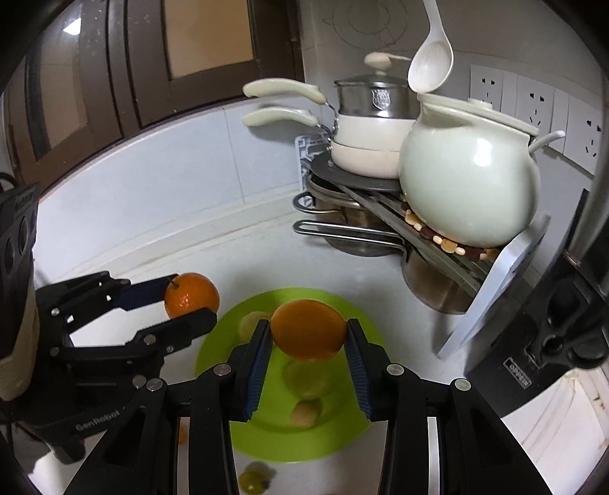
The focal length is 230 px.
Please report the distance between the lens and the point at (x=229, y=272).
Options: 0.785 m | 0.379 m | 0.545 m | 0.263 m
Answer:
0.379 m
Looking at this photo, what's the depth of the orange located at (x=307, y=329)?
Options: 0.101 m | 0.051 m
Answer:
0.101 m
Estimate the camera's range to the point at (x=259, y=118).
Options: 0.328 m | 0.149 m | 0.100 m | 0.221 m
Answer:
0.328 m
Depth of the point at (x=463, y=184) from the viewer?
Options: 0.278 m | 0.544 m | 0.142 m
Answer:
0.142 m
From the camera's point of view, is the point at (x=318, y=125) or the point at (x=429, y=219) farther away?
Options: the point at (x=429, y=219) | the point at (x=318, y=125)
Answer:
the point at (x=318, y=125)
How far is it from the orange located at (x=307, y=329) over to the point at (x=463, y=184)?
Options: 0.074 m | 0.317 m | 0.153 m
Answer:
0.153 m
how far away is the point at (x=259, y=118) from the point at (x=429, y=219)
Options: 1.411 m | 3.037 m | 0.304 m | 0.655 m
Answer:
0.304 m
